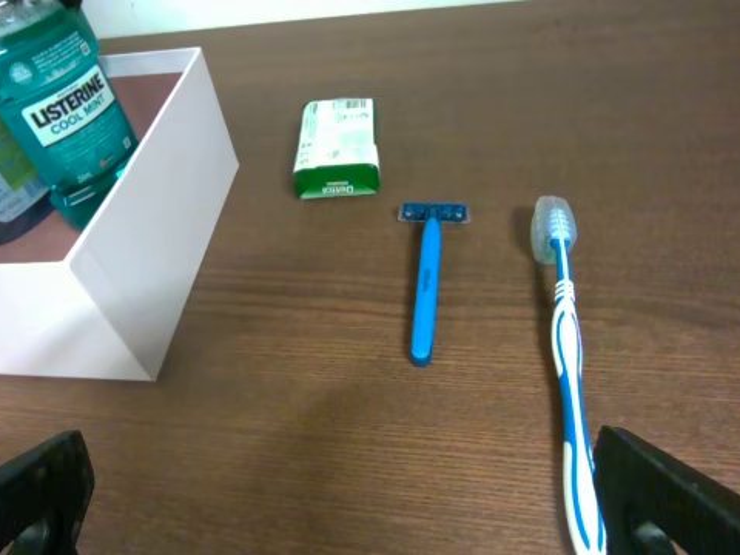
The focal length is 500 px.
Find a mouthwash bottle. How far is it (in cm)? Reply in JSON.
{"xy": [28, 56], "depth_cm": 26.9}
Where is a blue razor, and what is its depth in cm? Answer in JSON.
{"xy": [432, 213], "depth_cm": 31.0}
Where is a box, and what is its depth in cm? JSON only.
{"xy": [54, 306], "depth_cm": 21.6}
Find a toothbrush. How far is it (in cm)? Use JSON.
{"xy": [555, 232], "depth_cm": 26.8}
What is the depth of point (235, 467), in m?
0.23
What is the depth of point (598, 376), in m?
0.23
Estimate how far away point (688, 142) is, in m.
0.34
